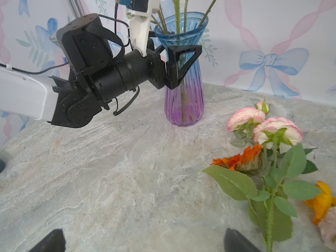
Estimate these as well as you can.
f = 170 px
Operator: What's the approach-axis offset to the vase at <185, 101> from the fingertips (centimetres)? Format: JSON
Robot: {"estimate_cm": 34.8}
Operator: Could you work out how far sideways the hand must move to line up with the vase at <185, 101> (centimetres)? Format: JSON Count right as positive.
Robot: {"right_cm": 10.5}
